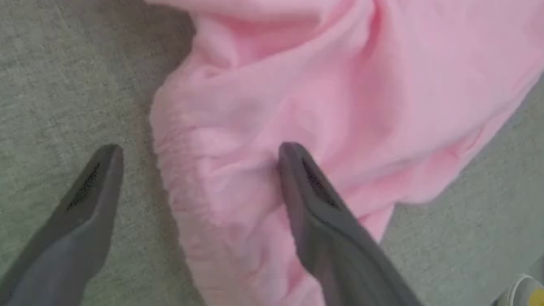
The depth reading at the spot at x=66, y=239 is 2.8 inches.
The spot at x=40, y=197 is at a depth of 4.1 inches.
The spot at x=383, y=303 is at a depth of 2.9 inches.
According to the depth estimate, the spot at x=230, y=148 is 4.4 inches from the camera.
